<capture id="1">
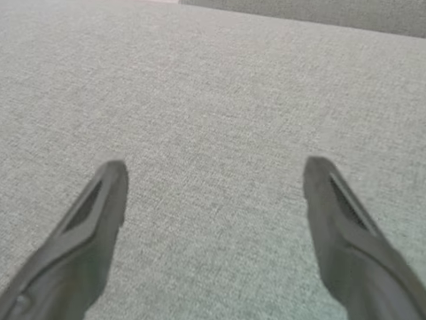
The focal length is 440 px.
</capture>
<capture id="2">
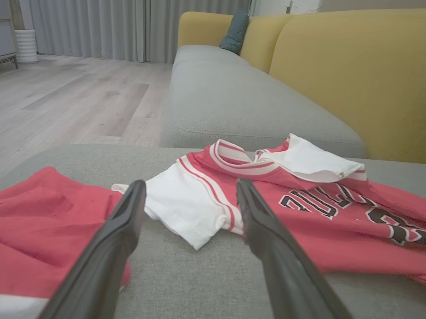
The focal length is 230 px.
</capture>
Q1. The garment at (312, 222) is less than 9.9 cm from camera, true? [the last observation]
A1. Nope

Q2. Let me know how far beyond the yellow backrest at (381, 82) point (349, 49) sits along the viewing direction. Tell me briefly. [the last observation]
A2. Roughly 14.8 cm farther from the camera.

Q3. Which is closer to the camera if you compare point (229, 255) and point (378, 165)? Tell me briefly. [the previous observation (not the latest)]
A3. Going with point (229, 255).

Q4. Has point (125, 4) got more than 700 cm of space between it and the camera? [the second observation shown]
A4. Nope

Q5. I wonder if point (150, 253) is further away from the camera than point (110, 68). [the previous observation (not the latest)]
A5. Nope

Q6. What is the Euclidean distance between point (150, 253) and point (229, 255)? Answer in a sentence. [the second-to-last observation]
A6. It's about 2.8 cm.

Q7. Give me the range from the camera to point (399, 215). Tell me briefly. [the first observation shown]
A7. Maybe 15.8 cm.

